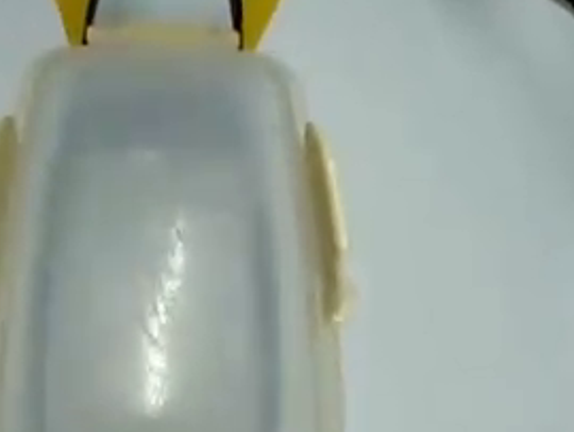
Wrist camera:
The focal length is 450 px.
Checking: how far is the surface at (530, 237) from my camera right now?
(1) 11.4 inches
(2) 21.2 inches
1
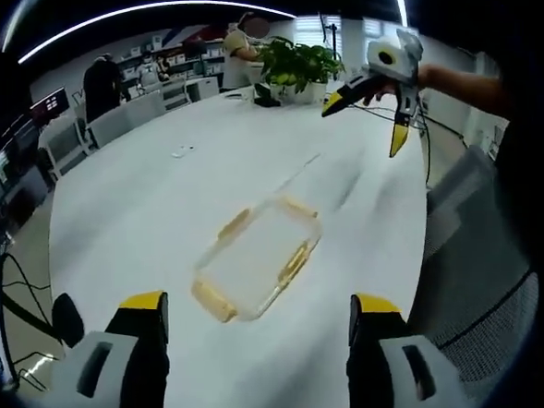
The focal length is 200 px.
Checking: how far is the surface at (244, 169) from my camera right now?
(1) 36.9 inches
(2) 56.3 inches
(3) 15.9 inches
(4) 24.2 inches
3
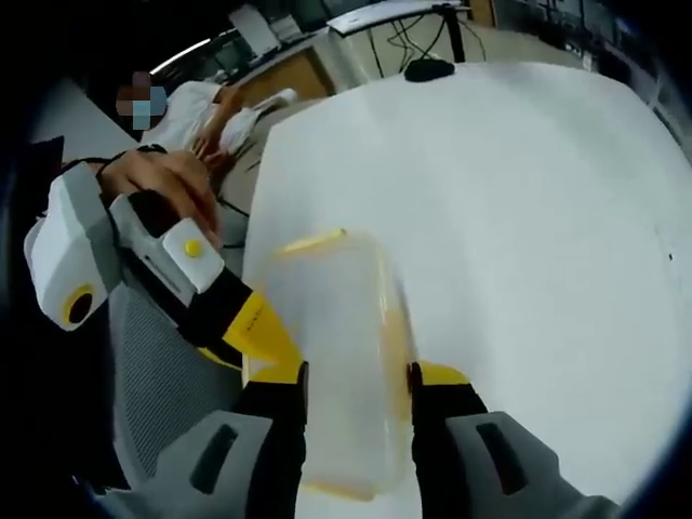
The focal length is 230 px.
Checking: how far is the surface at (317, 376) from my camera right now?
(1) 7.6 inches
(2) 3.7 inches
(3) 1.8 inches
1
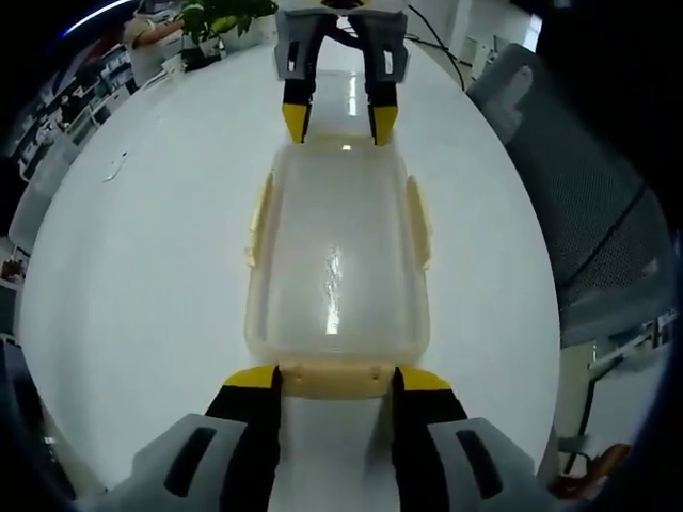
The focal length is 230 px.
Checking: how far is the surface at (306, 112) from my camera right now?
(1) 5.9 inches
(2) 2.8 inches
1
